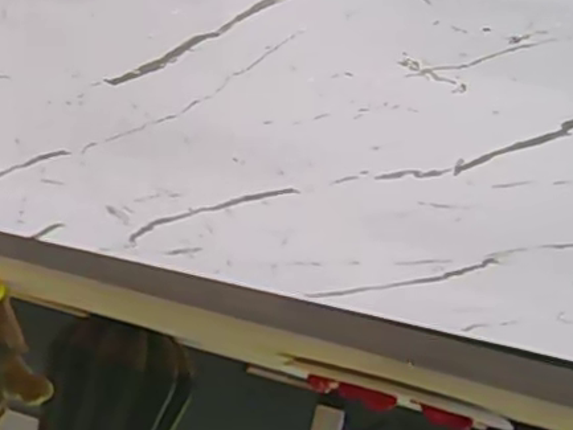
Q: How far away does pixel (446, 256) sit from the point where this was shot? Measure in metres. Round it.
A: 0.32 m
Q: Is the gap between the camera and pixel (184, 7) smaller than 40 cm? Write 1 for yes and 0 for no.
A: 1
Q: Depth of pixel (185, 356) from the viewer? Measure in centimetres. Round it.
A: 64 cm
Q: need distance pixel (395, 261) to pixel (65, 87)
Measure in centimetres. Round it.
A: 15 cm
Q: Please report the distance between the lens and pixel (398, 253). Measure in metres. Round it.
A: 0.32 m
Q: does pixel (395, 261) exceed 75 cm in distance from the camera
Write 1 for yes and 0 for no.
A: 0
